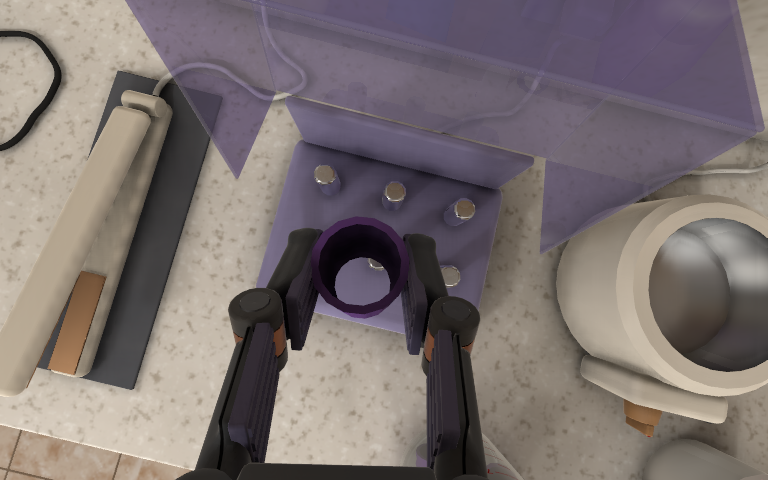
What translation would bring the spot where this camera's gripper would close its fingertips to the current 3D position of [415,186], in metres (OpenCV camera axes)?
(0.037, -0.062, 0.169)

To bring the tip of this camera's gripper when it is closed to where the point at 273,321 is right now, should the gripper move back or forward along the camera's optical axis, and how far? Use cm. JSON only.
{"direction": "back", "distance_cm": 3.8}

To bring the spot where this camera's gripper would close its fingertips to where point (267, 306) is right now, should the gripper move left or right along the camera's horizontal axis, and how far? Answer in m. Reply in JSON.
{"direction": "left", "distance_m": 0.025}

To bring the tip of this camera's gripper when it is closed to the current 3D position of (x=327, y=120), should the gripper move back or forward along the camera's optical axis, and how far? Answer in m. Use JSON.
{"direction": "forward", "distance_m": 0.108}

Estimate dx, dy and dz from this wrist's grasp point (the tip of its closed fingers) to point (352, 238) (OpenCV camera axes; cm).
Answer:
(-0.4, -1.5, 0.8)

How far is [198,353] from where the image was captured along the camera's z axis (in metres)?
0.328

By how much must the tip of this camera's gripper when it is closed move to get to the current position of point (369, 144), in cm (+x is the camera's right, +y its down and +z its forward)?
(-0.2, -9.0, 13.5)

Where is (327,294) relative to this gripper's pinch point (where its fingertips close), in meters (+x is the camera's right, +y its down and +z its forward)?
(-0.011, 0.005, -0.016)

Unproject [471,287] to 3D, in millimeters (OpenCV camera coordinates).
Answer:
(77, 42, 298)

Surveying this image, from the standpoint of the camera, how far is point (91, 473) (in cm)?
106.8

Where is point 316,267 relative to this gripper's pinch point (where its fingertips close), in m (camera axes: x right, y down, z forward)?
(-0.015, -0.004, -0.014)

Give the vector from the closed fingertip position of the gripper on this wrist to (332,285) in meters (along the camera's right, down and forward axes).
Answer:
(-0.016, 0.009, 0.032)

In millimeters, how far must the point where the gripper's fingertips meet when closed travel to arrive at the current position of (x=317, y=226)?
172

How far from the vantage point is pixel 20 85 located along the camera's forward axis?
34.5 centimetres

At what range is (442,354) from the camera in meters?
0.088

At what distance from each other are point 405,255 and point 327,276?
0.042 metres

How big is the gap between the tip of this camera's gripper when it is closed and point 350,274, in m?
0.162

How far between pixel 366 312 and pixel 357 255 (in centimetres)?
6.4

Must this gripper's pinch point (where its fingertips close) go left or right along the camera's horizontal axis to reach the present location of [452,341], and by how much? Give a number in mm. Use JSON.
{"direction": "right", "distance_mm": 29}

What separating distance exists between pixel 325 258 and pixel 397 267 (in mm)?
29
